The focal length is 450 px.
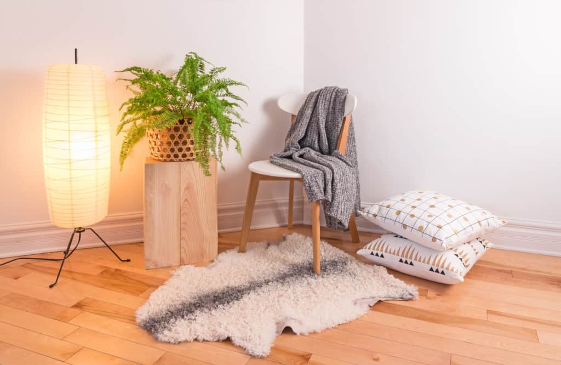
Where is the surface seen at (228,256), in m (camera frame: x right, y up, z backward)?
(-0.24, -0.34, -2.06)

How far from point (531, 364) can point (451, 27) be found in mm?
1595

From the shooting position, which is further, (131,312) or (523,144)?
(523,144)

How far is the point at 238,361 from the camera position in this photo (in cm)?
132

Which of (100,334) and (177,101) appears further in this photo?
(177,101)

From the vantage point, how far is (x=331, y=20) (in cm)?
250

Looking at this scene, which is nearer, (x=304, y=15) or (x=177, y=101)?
(x=177, y=101)

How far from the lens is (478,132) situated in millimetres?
2246

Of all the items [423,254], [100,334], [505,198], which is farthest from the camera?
[505,198]

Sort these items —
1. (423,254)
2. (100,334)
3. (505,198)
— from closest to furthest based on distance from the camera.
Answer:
1. (100,334)
2. (423,254)
3. (505,198)

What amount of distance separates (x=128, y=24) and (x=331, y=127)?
1115mm

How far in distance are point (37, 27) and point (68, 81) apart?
42cm

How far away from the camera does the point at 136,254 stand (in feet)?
7.11

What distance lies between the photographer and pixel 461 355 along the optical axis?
1351 millimetres

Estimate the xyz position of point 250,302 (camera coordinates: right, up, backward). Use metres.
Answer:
(-0.11, -0.44, -1.63)

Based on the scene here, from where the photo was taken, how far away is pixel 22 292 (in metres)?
1.75

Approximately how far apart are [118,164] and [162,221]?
53 centimetres

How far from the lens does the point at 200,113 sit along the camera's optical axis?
1827 millimetres

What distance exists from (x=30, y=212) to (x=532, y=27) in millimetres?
2523

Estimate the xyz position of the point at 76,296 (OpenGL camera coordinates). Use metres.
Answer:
(-0.79, -0.44, -1.72)

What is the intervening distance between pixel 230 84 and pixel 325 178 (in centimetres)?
60

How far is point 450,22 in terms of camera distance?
2.22 m

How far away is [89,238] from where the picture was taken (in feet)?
7.39
